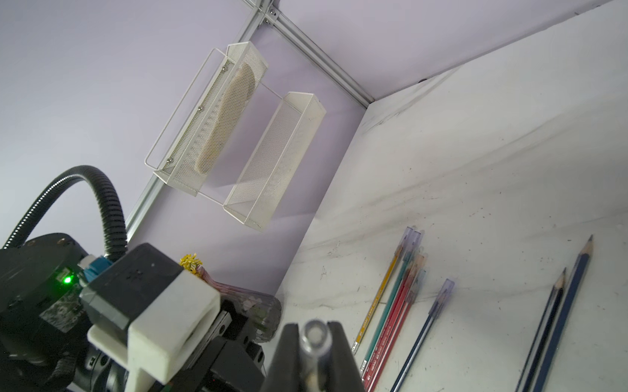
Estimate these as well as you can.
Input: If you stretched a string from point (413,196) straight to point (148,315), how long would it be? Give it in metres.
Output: Estimated: 0.415 metres.
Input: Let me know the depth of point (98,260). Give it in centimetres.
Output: Estimated at 12.0 centimetres.
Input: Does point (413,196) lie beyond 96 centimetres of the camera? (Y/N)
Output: N
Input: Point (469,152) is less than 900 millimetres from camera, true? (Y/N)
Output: Y
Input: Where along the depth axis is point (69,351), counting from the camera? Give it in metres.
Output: 0.157 metres or so.
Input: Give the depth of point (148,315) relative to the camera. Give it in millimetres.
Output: About 100 millimetres from the camera.
